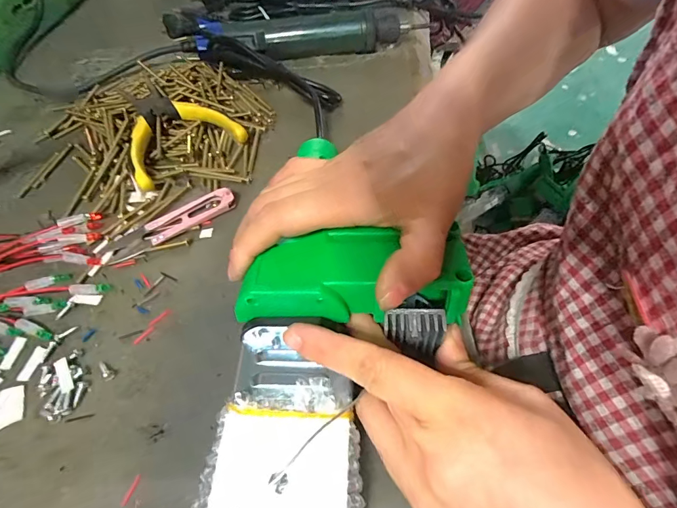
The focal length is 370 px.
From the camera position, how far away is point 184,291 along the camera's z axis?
0.25 metres

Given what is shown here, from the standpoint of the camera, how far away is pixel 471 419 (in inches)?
5.42

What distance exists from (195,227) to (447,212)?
0.20 meters

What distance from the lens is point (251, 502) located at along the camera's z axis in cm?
15.9

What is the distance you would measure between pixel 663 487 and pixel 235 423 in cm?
19.9

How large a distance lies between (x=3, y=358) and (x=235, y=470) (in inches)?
7.06

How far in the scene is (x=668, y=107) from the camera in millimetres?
140

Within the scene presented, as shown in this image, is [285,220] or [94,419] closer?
[285,220]

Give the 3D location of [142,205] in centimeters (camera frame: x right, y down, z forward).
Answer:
(-15.8, -3.9, 30.1)

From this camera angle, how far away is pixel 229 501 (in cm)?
16.0

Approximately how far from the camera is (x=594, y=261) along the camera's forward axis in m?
0.20

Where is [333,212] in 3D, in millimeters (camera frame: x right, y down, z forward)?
(-2, -20, 180)

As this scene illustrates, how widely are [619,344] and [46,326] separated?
13.28 inches

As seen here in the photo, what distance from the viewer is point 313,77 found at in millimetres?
415

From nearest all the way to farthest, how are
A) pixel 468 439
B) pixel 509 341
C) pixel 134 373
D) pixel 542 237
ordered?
pixel 468 439 → pixel 134 373 → pixel 509 341 → pixel 542 237

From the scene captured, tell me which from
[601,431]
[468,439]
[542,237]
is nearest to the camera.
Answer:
[468,439]

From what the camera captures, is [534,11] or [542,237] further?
[542,237]

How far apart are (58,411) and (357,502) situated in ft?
0.58

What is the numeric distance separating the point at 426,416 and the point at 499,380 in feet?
0.16

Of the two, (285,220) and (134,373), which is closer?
(285,220)

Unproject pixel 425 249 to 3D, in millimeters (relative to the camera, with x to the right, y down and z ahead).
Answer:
(38, -2, 164)

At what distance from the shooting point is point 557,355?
22.7 cm

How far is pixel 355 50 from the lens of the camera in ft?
1.38
